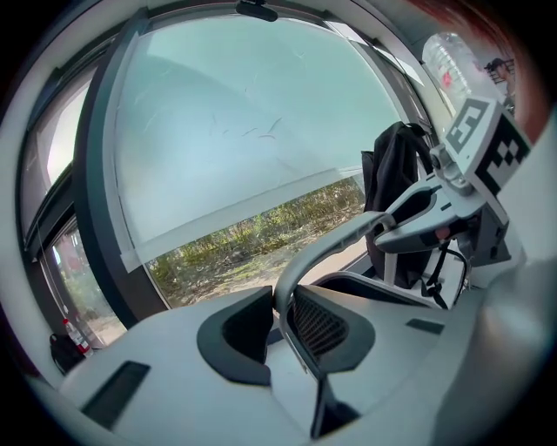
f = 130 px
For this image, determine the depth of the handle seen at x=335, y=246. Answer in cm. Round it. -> 11
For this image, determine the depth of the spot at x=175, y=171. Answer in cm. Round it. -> 28
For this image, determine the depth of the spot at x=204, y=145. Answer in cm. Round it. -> 30
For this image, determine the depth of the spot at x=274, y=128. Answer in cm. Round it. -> 35
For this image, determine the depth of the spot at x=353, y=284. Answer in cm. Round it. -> 23
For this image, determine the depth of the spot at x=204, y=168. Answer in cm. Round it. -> 30
